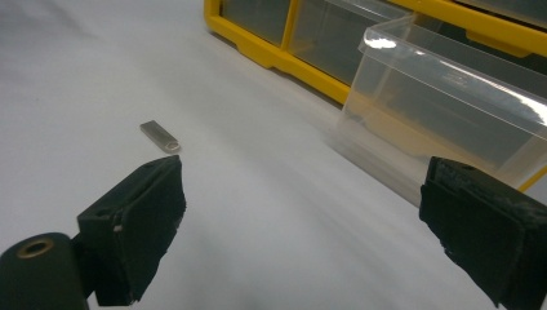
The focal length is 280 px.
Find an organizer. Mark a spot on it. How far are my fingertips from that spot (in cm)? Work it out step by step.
Where the fingertips would meet: at (295, 171), depth ≈ 11.2 cm
Organizer: at (445, 102), depth ≈ 16.0 cm
Ahead = object depth - fingertip depth = 16.0 - 11.2 = 4.8 cm
Right of the fingertips ≈ 9.0 cm
Down from the fingertips ≈ -3.6 cm
Straight-line distance = √(ahead² + right² + down²) = √(4.8² + 9.0² + (-3.6)²) = 10.8 cm
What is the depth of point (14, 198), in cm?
15.6
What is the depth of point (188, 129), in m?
0.23
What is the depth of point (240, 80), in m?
0.30
